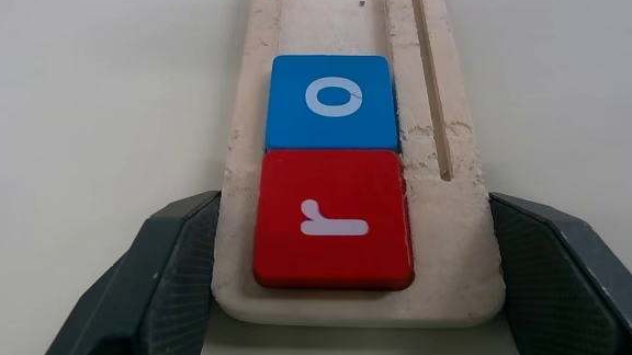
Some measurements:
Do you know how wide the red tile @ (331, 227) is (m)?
0.03 metres
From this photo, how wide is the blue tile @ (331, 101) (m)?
0.03 metres
